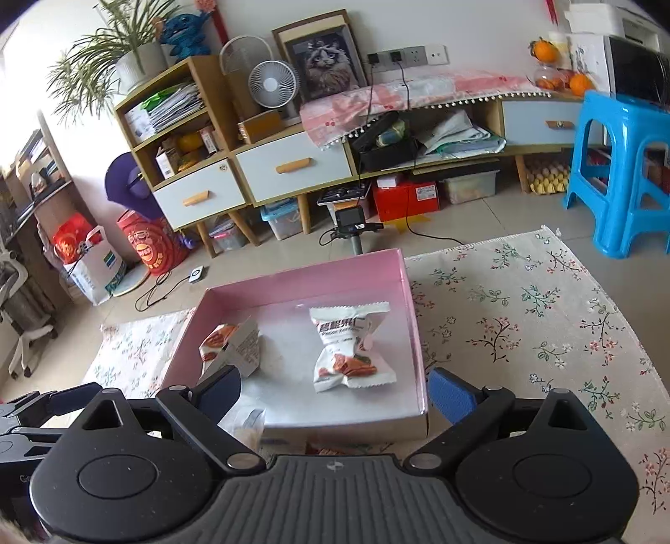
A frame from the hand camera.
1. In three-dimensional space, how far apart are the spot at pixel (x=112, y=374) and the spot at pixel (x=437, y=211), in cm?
roughly 107.8 cm
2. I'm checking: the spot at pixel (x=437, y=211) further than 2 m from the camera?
No.
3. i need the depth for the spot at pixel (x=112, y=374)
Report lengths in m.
0.391 m.
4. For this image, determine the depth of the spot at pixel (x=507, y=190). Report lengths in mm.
The camera is 1041 mm from the spot at pixel (x=507, y=190).
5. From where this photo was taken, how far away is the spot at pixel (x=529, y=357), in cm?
I'd estimate 23.7 cm.
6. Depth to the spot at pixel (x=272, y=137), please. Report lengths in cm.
About 91.2 cm.
